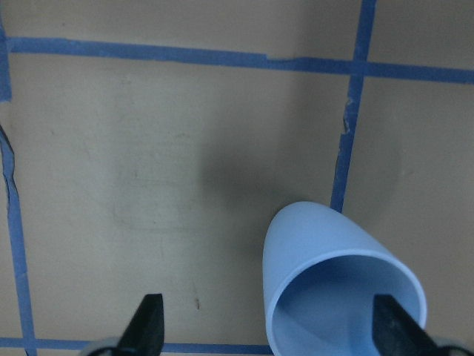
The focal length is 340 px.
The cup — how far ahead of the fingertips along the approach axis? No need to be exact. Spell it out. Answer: Seven centimetres
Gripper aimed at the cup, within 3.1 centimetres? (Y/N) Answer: N
